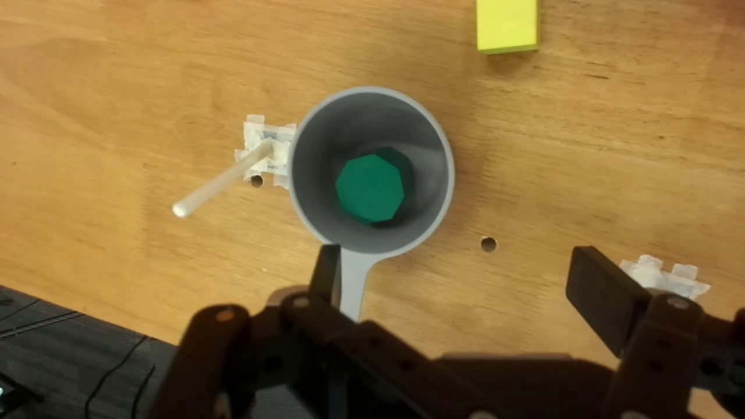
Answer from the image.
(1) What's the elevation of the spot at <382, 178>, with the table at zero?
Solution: 4.2 centimetres
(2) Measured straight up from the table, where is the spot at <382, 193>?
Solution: 4.2 centimetres
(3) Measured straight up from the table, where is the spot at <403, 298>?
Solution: 0.0 centimetres
